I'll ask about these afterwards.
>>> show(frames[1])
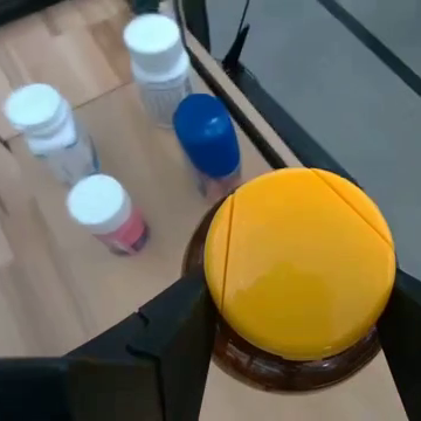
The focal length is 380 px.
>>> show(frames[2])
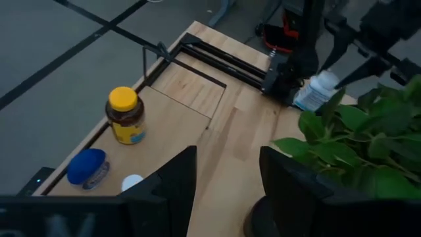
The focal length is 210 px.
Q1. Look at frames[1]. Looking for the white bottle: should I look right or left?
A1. left

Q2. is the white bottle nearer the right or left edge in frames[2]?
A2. right

